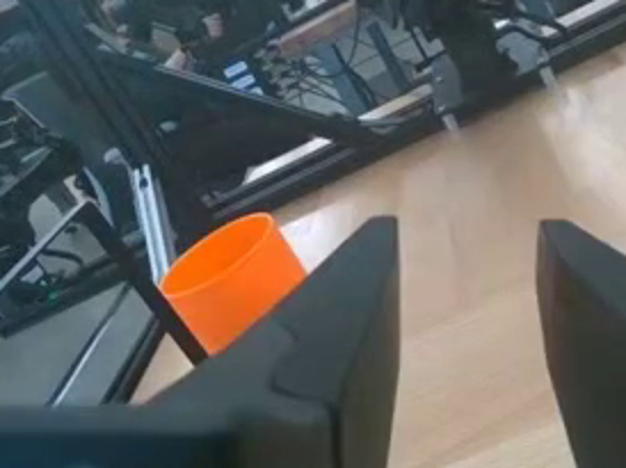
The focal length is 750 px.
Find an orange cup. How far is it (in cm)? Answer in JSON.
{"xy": [238, 272], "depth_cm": 45.6}
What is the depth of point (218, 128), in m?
0.83
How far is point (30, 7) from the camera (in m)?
0.73
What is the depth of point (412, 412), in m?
0.33
